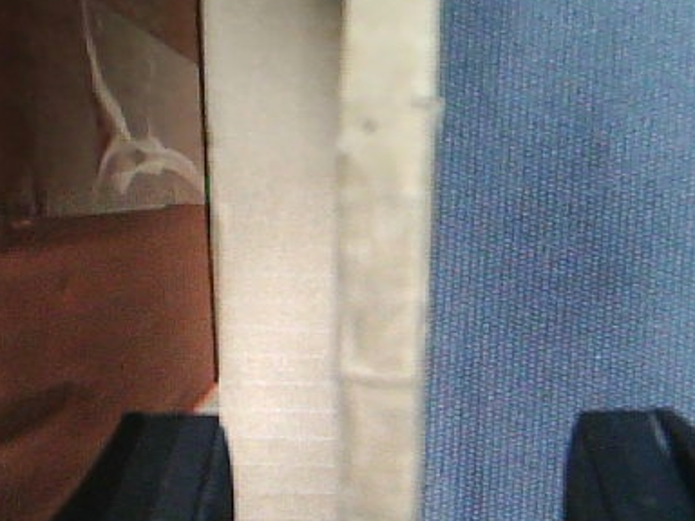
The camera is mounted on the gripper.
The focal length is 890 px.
Q1. Along the viewing direction, how far away is the surface at 444,433 (centimetres)? Reply in plain English.
A1. Roughly 25.7 cm.

Q2. The cardboard wall seen at 308,283 — depth (centimetres)? Reply in plain English.
A2. About 25.7 cm from the camera.

Q3. how much further is the surface at 466,189 than the surface at 594,467 from the cam
Answer in centimetres. Reply in plain English.
A3. 15.2 cm farther.

Q4. Which is nearest the camera out of the surface at 272,15 and the surface at 91,136? Reply in plain English.
A4. The nearer one is the surface at 91,136.

Q5. depth from camera for the surface at 565,324
Answer in centimetres. Reply in plain English.
A5. Around 25.4 cm.

Q6. What is the distance between the camera and the surface at 652,33 (centimetres)? Reply in plain English.
A6. Depth: 24.3 cm.

